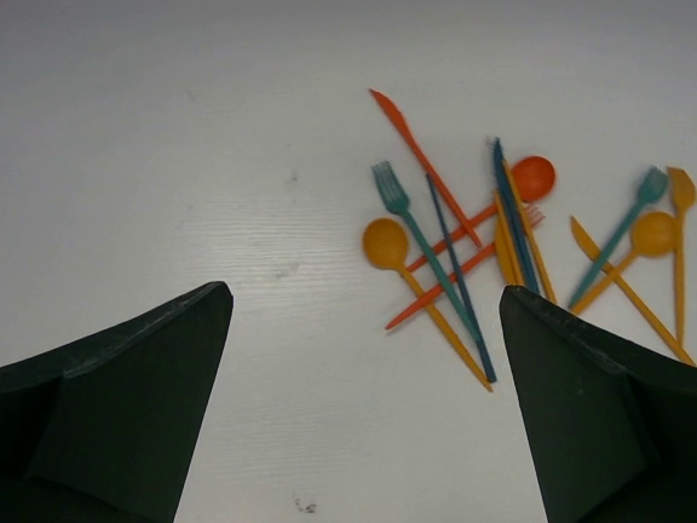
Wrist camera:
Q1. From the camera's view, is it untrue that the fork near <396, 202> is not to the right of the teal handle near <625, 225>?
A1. no

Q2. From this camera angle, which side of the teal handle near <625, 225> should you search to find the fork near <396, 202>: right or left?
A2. left

